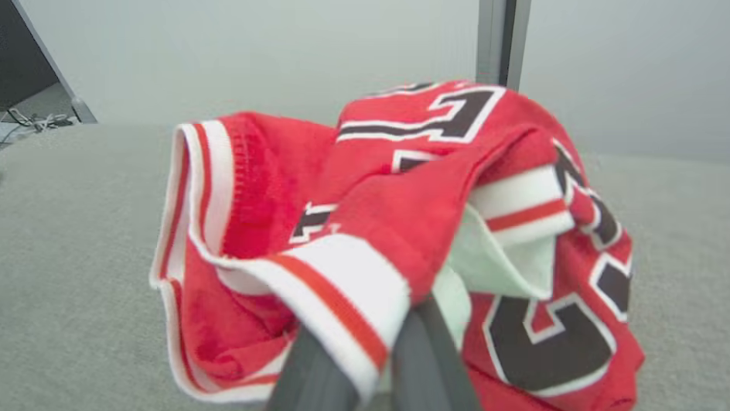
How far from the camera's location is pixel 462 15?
1.709 ft

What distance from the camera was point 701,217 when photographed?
0.23 m

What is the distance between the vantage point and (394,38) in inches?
22.58

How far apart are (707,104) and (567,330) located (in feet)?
1.76

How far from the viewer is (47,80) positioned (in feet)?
6.29

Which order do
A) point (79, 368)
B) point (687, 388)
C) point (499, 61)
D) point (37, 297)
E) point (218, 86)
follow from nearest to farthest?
point (687, 388), point (79, 368), point (37, 297), point (499, 61), point (218, 86)

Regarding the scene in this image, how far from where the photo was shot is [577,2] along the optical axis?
457 millimetres

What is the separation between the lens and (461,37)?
0.54 meters

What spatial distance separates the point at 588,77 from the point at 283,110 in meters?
0.52

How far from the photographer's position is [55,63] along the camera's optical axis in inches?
35.67

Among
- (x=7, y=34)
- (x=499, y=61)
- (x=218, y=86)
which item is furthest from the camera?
(x=7, y=34)

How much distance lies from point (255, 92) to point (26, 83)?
6.142 feet

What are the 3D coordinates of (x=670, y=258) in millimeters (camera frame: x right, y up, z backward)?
(175, -30, -208)

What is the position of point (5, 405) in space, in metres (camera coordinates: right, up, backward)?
(-0.186, -0.104, -0.192)

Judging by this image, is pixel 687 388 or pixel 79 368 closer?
pixel 687 388

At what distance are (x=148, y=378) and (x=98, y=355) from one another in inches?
1.52

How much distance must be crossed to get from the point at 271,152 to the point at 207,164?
0.03 meters

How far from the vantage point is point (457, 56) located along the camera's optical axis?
55.8 cm

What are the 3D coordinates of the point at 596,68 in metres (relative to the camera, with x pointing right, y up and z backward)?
(0.315, 0.187, -0.496)

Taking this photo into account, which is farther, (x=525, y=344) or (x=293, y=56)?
(x=293, y=56)

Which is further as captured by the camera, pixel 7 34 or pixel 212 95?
pixel 7 34

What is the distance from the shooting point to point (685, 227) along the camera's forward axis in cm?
22.6

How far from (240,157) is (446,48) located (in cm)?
48.9
